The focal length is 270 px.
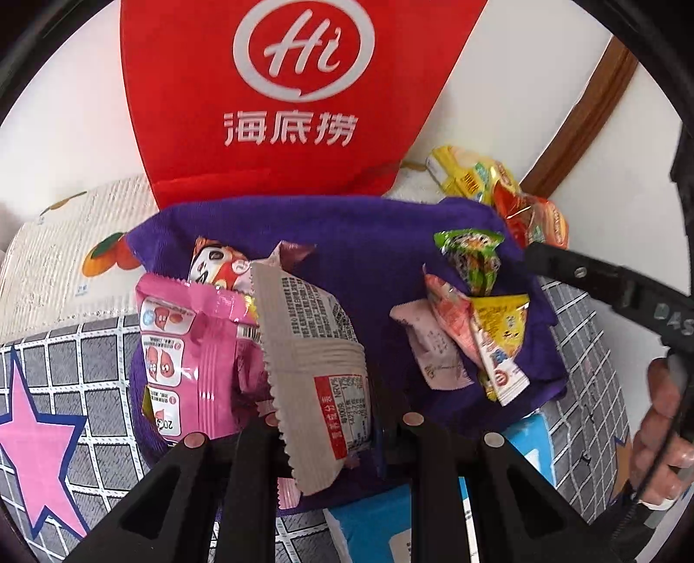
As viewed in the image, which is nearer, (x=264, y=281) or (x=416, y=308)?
(x=264, y=281)

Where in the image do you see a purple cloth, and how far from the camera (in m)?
(369,242), 0.228 m

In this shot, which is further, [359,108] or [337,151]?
[337,151]

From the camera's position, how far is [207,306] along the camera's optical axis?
11.4cm

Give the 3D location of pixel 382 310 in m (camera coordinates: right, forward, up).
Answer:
(0.031, 0.206, -0.008)

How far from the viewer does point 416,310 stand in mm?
191

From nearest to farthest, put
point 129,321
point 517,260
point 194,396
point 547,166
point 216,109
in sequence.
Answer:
point 194,396 → point 216,109 → point 129,321 → point 517,260 → point 547,166

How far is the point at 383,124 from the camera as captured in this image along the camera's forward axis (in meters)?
0.171

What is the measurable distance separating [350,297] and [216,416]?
0.437 ft

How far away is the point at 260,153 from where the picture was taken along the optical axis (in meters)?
0.170

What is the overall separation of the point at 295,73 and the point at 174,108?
0.080m

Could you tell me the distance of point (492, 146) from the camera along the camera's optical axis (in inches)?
14.44

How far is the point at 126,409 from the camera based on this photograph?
0.404 ft

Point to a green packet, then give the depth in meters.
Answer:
(470, 256), 0.210 meters

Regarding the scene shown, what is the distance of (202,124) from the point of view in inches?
5.14

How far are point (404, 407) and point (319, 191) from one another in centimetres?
19.4

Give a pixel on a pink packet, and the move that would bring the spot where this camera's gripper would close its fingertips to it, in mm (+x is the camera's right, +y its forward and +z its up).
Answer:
(187, 346), offset (-65, -34, 15)

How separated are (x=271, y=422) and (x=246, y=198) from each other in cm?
16.5

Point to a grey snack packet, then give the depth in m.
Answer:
(312, 346), 0.075 m

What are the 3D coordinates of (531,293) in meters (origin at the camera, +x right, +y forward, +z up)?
(0.192, 0.222, 0.007)

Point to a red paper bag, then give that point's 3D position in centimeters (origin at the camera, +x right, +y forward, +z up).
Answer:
(295,95), at (-3.1, 13.3, 13.3)

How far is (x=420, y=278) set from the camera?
231 millimetres
